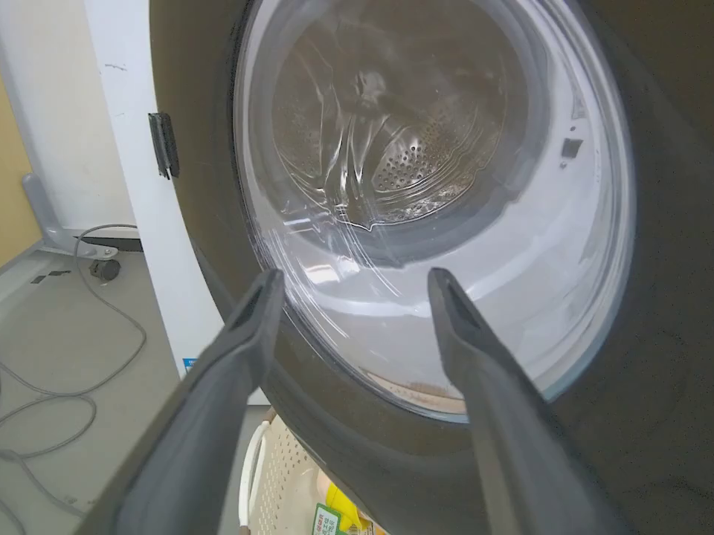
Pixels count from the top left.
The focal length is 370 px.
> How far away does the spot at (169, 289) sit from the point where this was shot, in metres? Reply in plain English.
In camera coordinates, the spot at (169, 289) has a depth of 0.484 m.
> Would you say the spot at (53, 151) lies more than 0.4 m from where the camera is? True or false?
True.
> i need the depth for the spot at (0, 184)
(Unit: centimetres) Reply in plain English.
From where the picture was taken, the spot at (0, 184) is about 80.0 cm away.
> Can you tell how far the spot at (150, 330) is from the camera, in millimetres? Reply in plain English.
The distance between the lens and the spot at (150, 330) is 805 mm.
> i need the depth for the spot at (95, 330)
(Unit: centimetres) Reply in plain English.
The spot at (95, 330) sits 80.1 cm from the camera.
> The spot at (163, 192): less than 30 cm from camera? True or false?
False.
